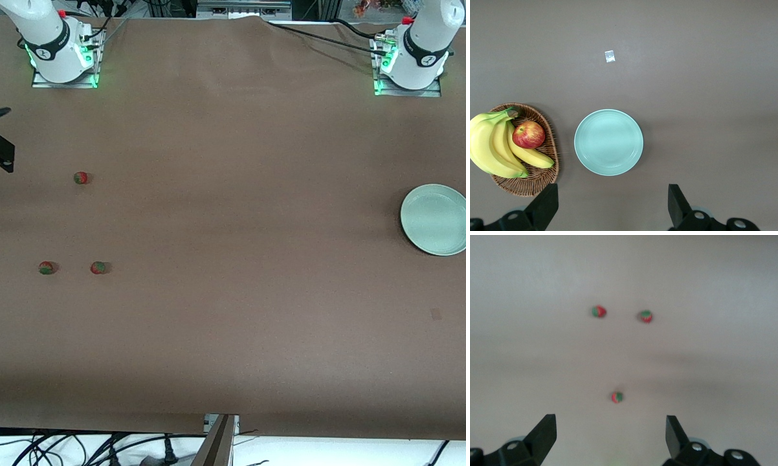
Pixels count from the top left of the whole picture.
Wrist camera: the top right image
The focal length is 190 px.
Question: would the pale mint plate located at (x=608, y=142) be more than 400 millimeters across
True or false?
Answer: false

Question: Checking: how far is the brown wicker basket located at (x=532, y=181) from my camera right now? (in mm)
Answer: about 564 millimeters

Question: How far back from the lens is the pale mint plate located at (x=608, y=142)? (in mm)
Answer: about 553 millimeters

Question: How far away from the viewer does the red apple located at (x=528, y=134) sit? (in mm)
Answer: about 476 millimeters

